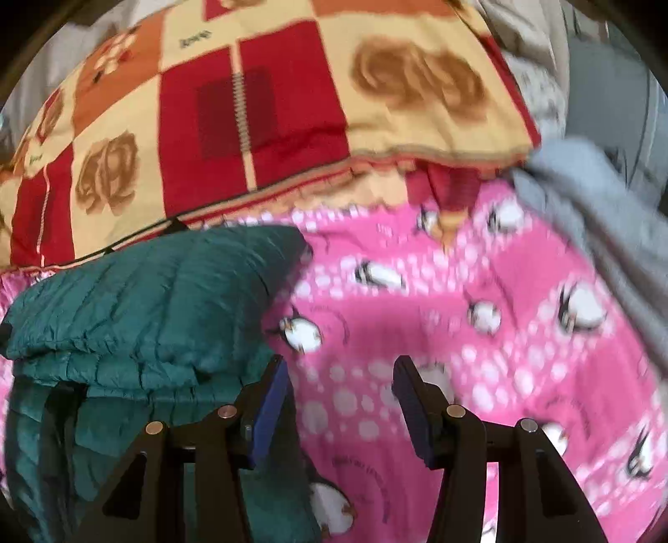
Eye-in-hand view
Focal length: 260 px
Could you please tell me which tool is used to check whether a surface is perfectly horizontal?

A spirit level

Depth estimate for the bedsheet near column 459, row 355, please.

20.1cm

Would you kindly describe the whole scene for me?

Several fabrics and covers are gathered together, including a red, cream and orange one with brown roses and a bright pink one printed with penguins. A folded, quilted dark green item lies at the left, and grey-blue fabric is at the right. Black gripper jaws reach in from the bottom edge.

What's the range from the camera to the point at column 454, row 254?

28.3cm

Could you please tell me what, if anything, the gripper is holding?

The gripper does not appear to be holding anything, as its jaws are open.

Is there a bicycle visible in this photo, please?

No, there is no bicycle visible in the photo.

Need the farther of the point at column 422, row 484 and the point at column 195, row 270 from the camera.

The point at column 195, row 270

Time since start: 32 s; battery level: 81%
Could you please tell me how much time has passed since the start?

32 seconds have passed since the start.

